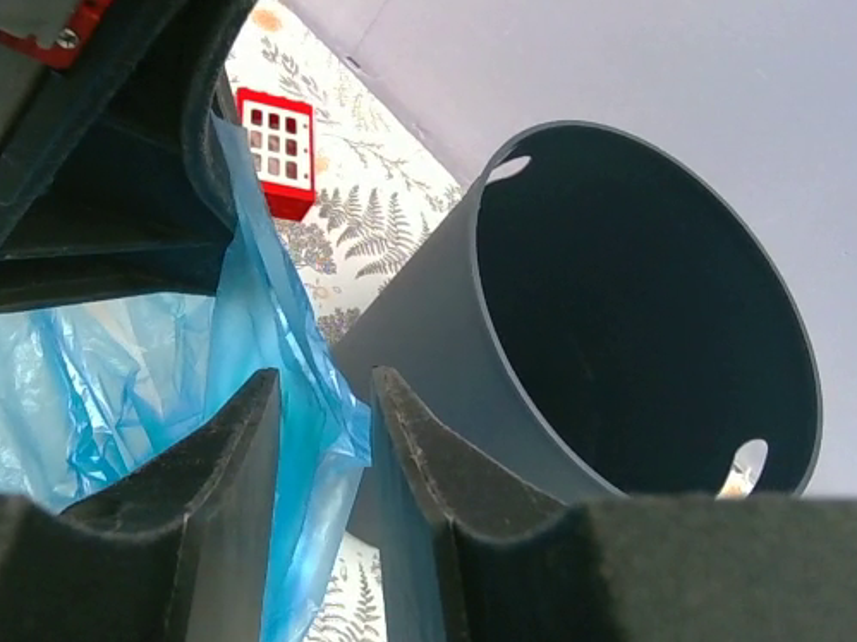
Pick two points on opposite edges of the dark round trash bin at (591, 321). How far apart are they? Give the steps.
Real size ~ 19.2 cm
Edges: (434, 234), (819, 433)
Apparent size = sqrt((819 - 434)**2 + (433 - 234)**2) = 433 px
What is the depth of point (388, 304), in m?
0.34
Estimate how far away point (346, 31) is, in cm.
63.2
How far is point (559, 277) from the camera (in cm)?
41.8
